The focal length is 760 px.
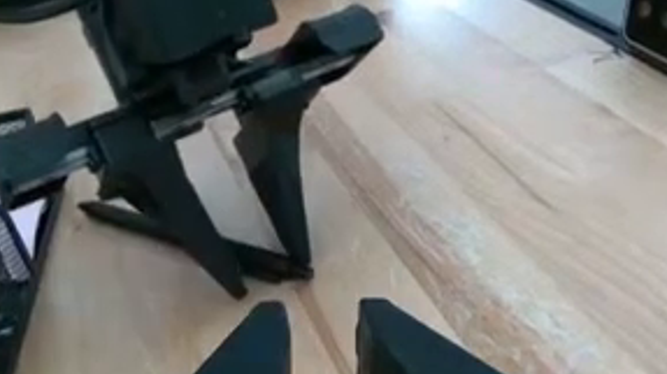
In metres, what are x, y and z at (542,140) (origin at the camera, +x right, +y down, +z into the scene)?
(0.103, -0.023, 0.390)

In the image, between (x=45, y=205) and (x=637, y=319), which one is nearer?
(x=637, y=319)

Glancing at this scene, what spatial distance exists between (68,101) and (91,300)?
21.6 cm

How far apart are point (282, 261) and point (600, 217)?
0.138 metres

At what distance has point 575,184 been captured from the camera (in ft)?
1.176

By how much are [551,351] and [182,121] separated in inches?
6.55

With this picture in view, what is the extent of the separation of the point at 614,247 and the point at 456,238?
0.063 meters

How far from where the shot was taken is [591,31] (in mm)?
480

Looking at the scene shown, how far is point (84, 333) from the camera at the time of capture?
0.318 meters

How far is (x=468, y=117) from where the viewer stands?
16.37 inches

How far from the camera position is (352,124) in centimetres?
42.8

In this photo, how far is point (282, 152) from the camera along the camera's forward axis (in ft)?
1.079

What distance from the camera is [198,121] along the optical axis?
0.309 meters

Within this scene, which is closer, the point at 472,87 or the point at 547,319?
the point at 547,319

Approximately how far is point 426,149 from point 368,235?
71 mm

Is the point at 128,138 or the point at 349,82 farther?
the point at 349,82

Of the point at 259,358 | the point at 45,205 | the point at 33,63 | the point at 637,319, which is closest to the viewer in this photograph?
the point at 259,358

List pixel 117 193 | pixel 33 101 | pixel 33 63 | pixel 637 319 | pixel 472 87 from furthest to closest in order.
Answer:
pixel 33 63, pixel 33 101, pixel 472 87, pixel 117 193, pixel 637 319

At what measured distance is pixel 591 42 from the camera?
18.24 inches

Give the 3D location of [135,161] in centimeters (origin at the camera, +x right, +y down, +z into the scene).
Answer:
(-8.0, -1.0, 29.5)

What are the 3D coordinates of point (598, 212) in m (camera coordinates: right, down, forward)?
(0.113, 0.011, 0.340)

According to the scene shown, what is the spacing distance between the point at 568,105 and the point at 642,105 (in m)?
0.035

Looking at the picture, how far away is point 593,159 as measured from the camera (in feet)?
1.218
